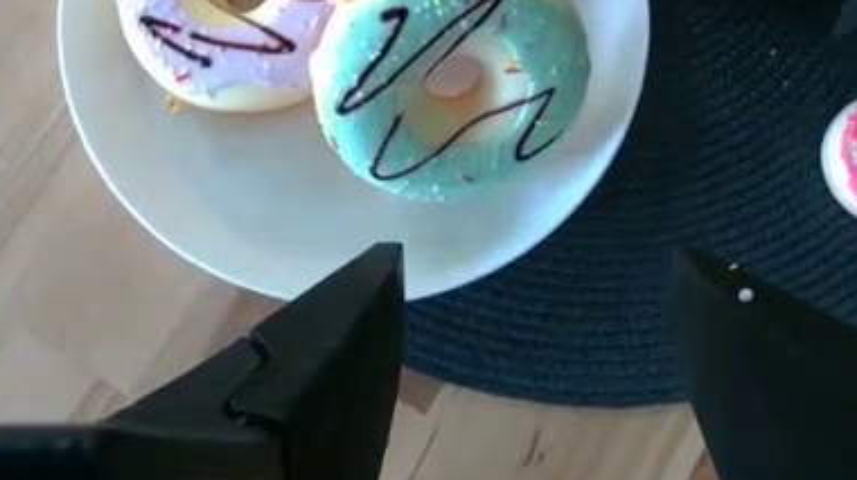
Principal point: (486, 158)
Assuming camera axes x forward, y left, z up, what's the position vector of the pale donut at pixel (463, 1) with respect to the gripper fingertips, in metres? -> (0.089, 0.016, 0.062)
